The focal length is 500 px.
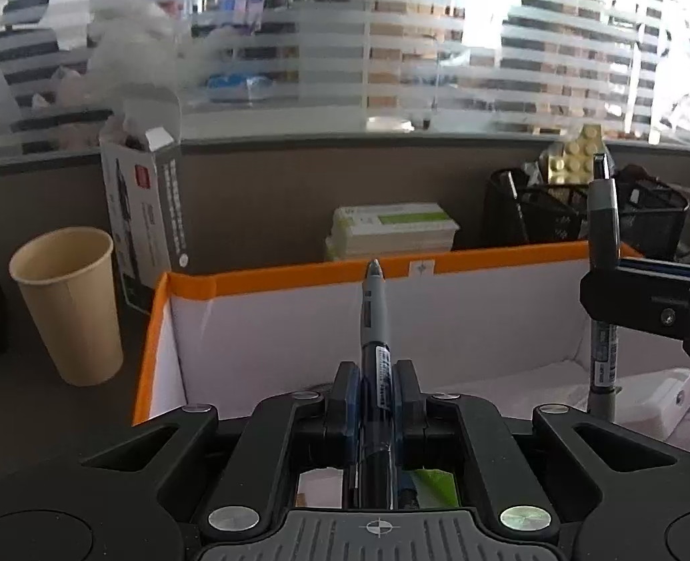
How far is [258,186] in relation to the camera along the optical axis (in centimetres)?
40.1

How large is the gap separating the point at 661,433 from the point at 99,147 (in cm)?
41.9

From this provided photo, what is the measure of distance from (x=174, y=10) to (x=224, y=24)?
4.2cm

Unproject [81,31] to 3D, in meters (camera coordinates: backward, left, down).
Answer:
(-0.311, 0.208, -0.187)

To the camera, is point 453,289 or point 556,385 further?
point 556,385

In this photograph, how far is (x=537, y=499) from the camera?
63 millimetres

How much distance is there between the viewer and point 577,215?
35.0cm

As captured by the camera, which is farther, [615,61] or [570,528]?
[615,61]

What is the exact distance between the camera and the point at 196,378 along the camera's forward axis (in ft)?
0.93

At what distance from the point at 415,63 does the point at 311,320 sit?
0.24 metres

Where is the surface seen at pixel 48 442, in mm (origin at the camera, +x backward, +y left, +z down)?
(-270, 194, 107)

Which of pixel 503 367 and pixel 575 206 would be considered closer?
pixel 503 367

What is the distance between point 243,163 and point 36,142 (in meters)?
0.18

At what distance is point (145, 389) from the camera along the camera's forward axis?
182 millimetres

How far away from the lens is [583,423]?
0.08 meters

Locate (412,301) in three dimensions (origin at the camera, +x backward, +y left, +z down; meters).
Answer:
(-0.286, -0.039, 0.012)

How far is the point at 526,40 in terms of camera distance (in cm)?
38.7

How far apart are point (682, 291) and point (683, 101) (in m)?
0.49

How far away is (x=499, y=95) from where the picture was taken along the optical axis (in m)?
0.41

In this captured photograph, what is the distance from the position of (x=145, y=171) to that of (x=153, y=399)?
17.6 cm

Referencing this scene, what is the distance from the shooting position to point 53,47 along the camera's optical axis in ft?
1.02

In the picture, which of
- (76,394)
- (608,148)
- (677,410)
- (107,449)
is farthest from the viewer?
(608,148)

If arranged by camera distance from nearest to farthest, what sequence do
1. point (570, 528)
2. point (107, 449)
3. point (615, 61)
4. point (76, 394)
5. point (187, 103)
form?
1. point (570, 528)
2. point (107, 449)
3. point (76, 394)
4. point (187, 103)
5. point (615, 61)
